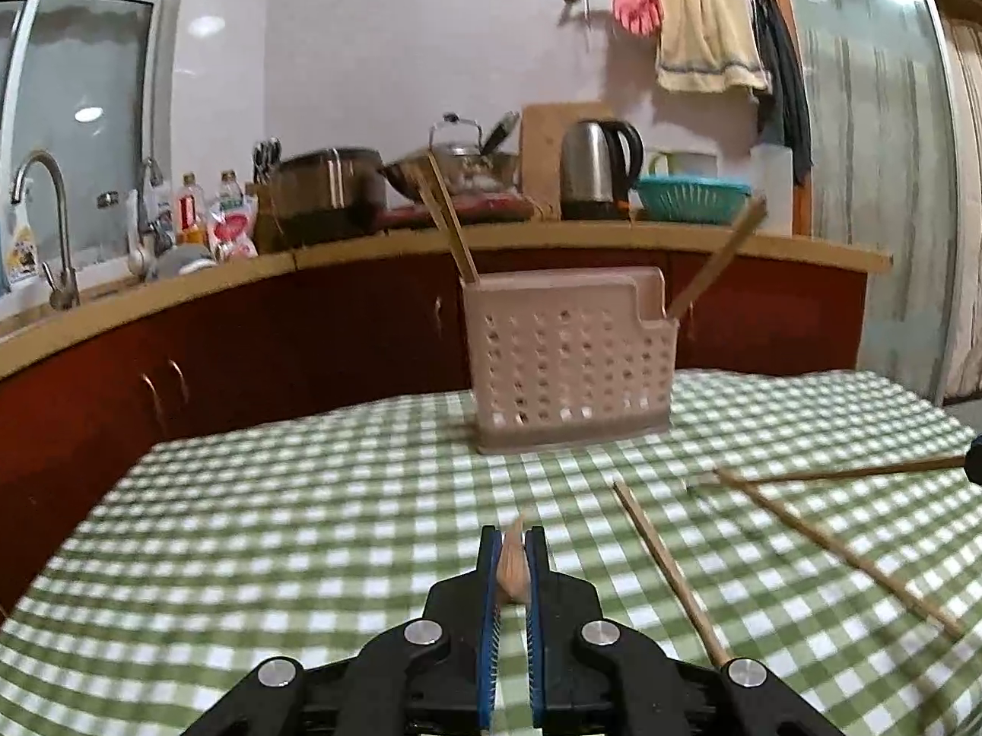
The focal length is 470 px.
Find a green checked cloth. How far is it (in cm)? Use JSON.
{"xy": [313, 534], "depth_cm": 30.4}
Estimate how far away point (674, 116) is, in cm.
101.2
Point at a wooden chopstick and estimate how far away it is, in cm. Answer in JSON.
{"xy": [718, 654], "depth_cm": 19.1}
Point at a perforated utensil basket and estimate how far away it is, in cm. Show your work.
Location: (570, 348)
Edge pixels: (566, 270), (583, 443)
Apparent span = √((583 − 566)² + (443 − 270)²) = 174 px
Real span ≈ 14.7 cm
Distance from the camera = focal length × real span ÷ apparent span = 470 × 14.7 ÷ 174 = 39.7 cm
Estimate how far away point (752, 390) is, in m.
0.507
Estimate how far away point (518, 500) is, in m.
0.337
